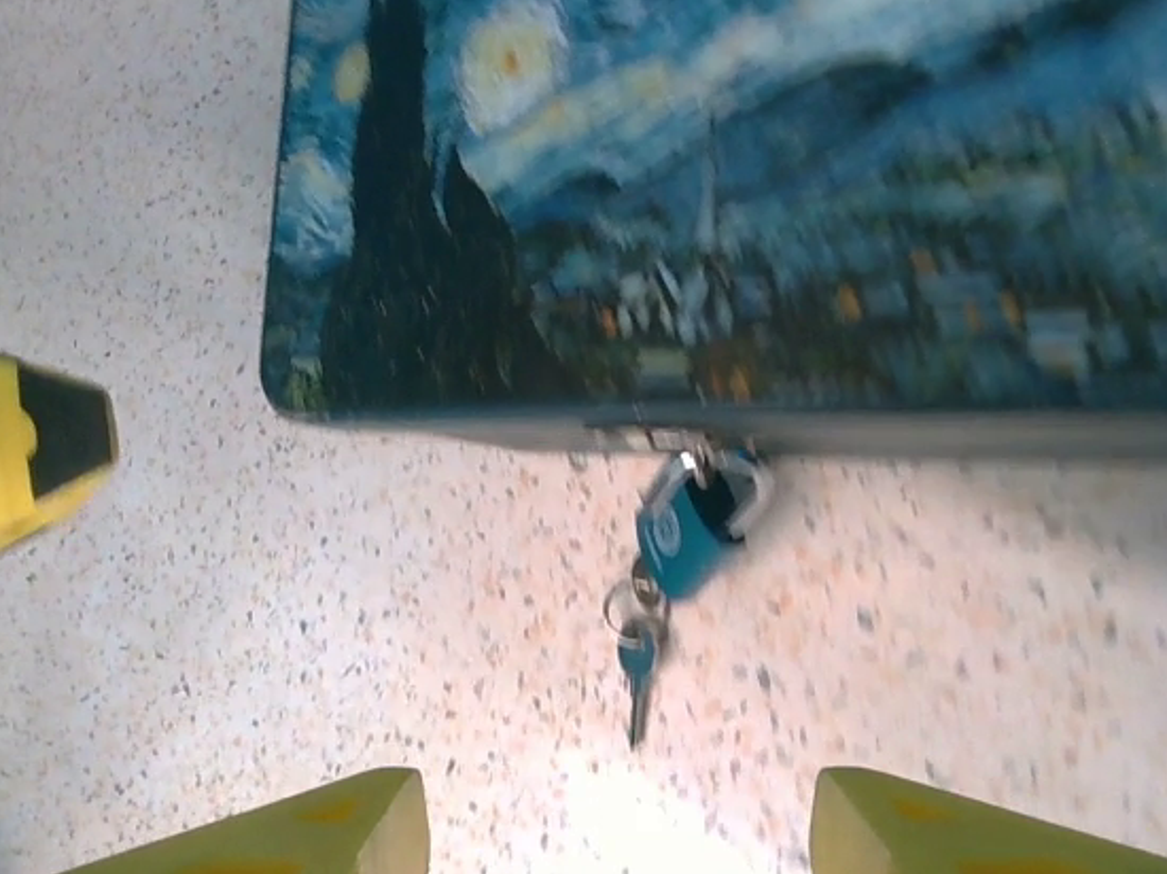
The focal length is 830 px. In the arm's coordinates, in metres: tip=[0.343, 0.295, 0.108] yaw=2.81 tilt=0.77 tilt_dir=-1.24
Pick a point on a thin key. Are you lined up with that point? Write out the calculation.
Thin key: pixel (637, 673)
Spot straight below the gripper: (850, 711)
Error right in the picture: about -0.051 m
Error up in the picture: about 0.006 m
Picture right, in the arm's axes = (cos(yaw), sin(yaw)) = (cos(2.81), sin(2.81)) = (-0.946, 0.326)
Picture up, in the arm's axes = (-sin(yaw), cos(yaw)) = (-0.326, -0.946)
Move = error right * picture right + error up * picture up = -0.051 * (-0.946, 0.326) + 0.006 * (-0.326, -0.946) = (0.046, -0.022) m
New position = tip + move = (0.343, 0.295) + (0.046, -0.022) = (0.389, 0.273) m
Length of the move = sqrt(0.046^2 + (-0.022)^2) = 0.051 m
Lined up (within 0.02 m)? 0.051 >= 0.02, so no
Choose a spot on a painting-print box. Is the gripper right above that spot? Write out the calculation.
Painting-print box: pixel (773, 175)
Spot straight below the gripper: (850, 711)
Error right in the picture: about 0.013 m, ignoring height (the point only appears left of the landing spot because of the viewpoint)
Error up in the picture: about 0.081 m
Picture right, in the arm's axes = (cos(yaw), sin(yaw)) = (cos(2.81), sin(2.81)) = (-0.946, 0.326)
Picture up, in the arm's axes = (-sin(yaw), cos(yaw)) = (-0.326, -0.946)
Move = error right * picture right + error up * picture up = 0.013 * (-0.946, 0.326) + 0.081 * (-0.326, -0.946) = (-0.039, -0.072) m
New position = tip + move = (0.343, 0.295) + (-0.039, -0.072) = (0.304, 0.223) m
Length of the move = sqrt((-0.039)^2 + (-0.072)^2) = 0.082 m
Lined up (within 0.02 m)? 0.082 >= 0.02, so no
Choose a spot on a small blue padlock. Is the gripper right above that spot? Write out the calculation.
Small blue padlock: pixel (684, 531)
Spot straight below the gripper: (850, 711)
Error right in the picture: about -0.028 m
Error up in the picture: about 0.038 m
Picture right, in the arm's axes = (cos(yaw), sin(yaw)) = (cos(2.81), sin(2.81)) = (-0.946, 0.326)
Picture up, in the arm's axes = (-sin(yaw), cos(yaw)) = (-0.326, -0.946)
Move = error right * picture right + error up * picture up = -0.028 * (-0.946, 0.326) + 0.038 * (-0.326, -0.946) = (0.014, -0.045) m
New position = tip + move = (0.343, 0.295) + (0.014, -0.045) = (0.357, 0.250) m
Length of the move = sqrt(0.014^2 + (-0.045)^2) = 0.047 m
Lined up (within 0.02 m)? 0.047 >= 0.02, so no
